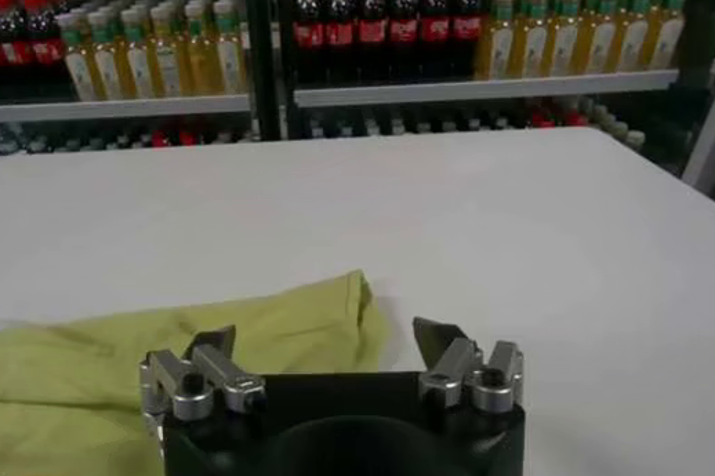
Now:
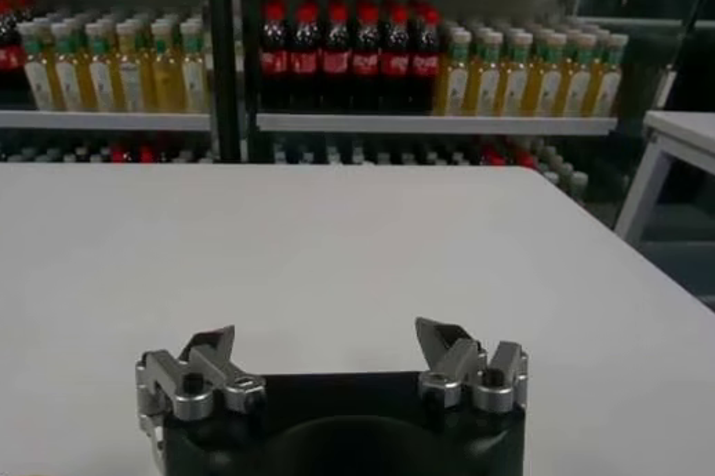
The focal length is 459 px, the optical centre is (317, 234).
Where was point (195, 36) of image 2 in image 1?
[229, 15]
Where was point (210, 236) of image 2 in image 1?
[269, 215]
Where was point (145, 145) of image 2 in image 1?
[184, 129]
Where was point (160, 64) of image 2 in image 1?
[196, 46]
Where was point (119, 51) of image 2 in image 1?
[154, 36]
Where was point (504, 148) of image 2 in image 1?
[550, 110]
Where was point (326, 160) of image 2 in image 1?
[366, 134]
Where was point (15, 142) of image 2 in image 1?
[60, 135]
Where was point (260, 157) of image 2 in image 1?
[297, 135]
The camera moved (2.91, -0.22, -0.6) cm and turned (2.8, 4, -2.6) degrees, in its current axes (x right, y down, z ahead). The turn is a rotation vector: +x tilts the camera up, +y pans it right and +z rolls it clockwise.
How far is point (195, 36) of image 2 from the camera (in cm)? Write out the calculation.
In image 1: (229, 15)
Lens distortion: small
With the camera's turn undone = (229, 15) rotated by (-2.8, -4, 2.6) degrees = (207, 34)
Parallax in x = 207 - 195 = 12 px
Pixels from centre = 207 - 317 = -110 px
Depth = (focal length * move right - pixels from centre * move ahead) / parallax = (459 * 2.91 - (-110) * (-0.6)) / 12 = (1335.69 - 66) / 12 = 1269.69 / 12 = 105.8 cm
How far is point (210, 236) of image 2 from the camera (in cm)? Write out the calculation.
In image 1: (269, 215)
Lens distortion: small
With the camera's turn undone = (269, 215) rotated by (-2.8, -4, 2.6) degrees = (237, 234)
Parallax in x = 237 - 210 = 27 px
Pixels from centre = 237 - 317 = -80 px
Depth = (focal length * move right - pixels from centre * move ahead) / parallax = (459 * 2.91 - (-80) * (-0.6)) / 27 = (1335.69 - 48) / 27 = 1287.69 / 27 = 47.7 cm
